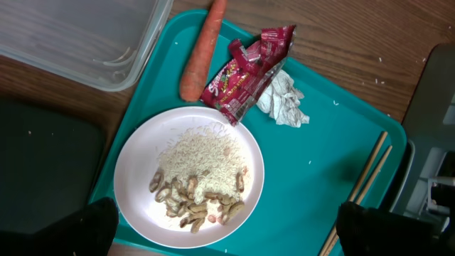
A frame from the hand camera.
Which horizontal direction does the carrot at <193, 80> take toward the teal tray at <285, 230> in this image, right or left? right
The white plate at <161, 129> stays where it is. Does the red snack wrapper at <231, 94> need to be moved left or right to reach it? left
Estimate the width of the white plate at <161, 129>: is it below 40 cm? (Y/N) Y.
